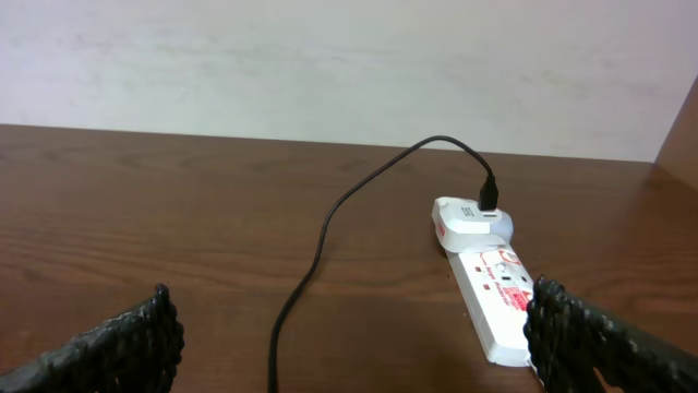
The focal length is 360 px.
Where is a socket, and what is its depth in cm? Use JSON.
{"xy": [488, 272], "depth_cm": 31.5}
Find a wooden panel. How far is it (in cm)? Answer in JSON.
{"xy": [681, 138], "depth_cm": 58.0}
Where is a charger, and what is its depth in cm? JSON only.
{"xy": [468, 214], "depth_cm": 33.9}
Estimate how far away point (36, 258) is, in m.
0.34
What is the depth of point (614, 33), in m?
0.53
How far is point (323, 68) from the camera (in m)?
0.56
